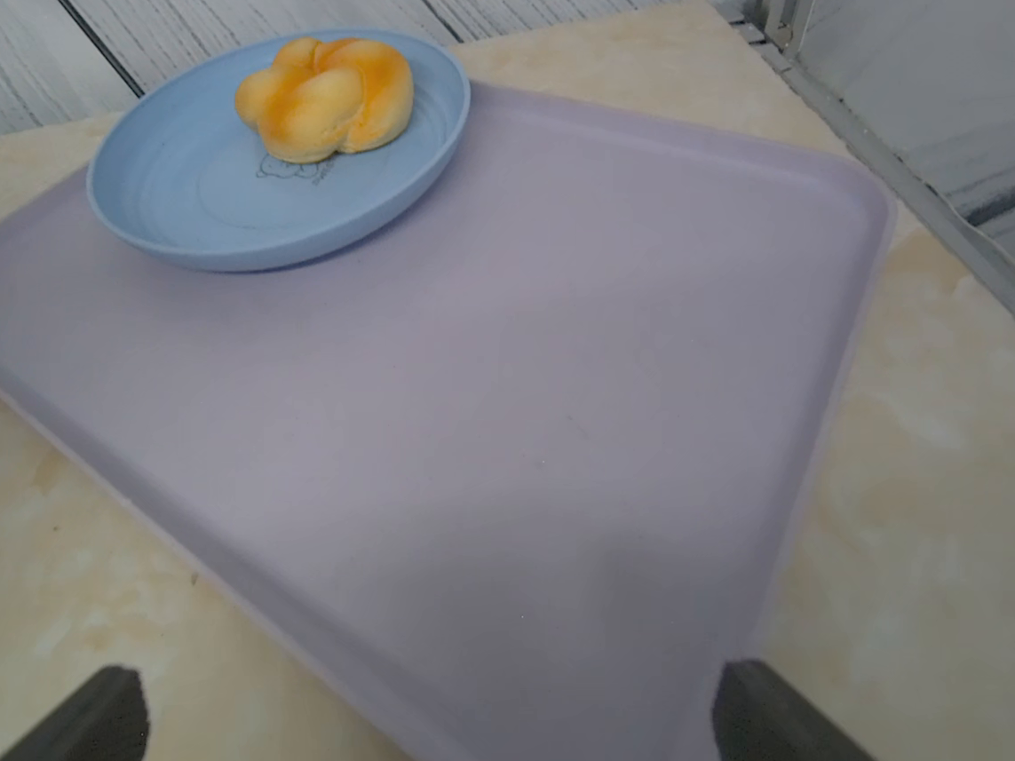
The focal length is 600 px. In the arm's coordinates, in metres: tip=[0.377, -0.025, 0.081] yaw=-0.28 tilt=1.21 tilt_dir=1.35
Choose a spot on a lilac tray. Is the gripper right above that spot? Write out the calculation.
Lilac tray: pixel (503, 457)
Where the gripper would land: (464, 750)
Gap right in the picture ≈ 0.015 m
Gap up in the picture ≈ 0.073 m
Picture right, in the arm's axes = (cos(yaw), sin(yaw)) = (cos(-0.28), sin(-0.28)) = (0.961, -0.276)
Picture up, in the arm's axes = (-sin(yaw), cos(yaw)) = (0.276, 0.961)
Move = gap right × picture right + gap up × picture up = 0.015 × (0.961, -0.276) + 0.073 × (0.276, 0.961) = (0.035, 0.066) m
Goal = tip + move = (0.377, -0.025) + (0.035, 0.066) = (0.412, 0.041) m
Length of the move = √(0.035² + 0.066²) = 0.075 m
Lined up (within 0.02 m)? 0.075 ≥ 0.02, so no
